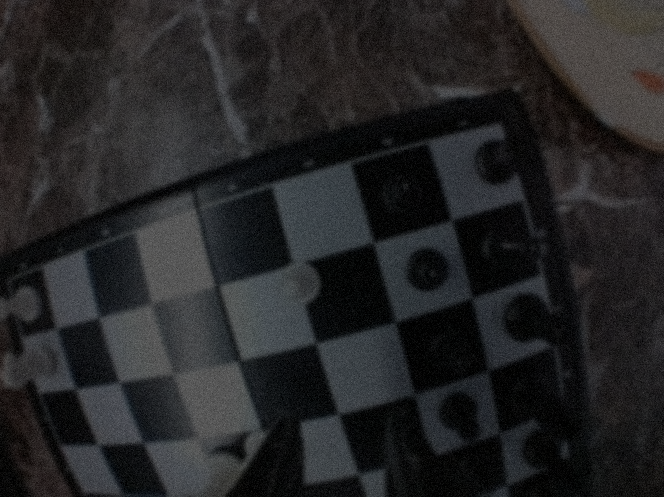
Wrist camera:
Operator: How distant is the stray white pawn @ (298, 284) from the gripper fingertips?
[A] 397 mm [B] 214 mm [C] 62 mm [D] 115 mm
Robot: [C] 62 mm
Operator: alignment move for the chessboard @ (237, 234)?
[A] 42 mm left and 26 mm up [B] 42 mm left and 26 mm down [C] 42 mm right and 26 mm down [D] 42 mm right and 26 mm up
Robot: [A] 42 mm left and 26 mm up
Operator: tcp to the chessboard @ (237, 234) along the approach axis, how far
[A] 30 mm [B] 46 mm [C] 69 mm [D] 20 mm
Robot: [C] 69 mm
